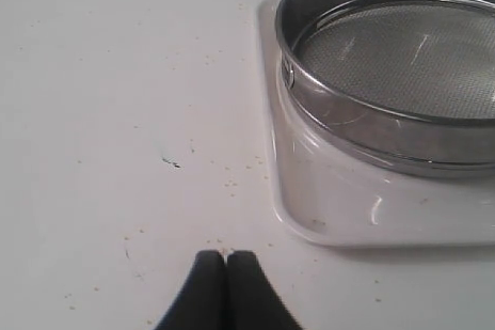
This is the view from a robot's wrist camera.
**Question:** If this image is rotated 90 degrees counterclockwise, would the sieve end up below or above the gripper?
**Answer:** above

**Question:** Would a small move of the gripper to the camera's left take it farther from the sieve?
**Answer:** yes

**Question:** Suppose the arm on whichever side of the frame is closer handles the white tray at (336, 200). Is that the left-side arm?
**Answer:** no

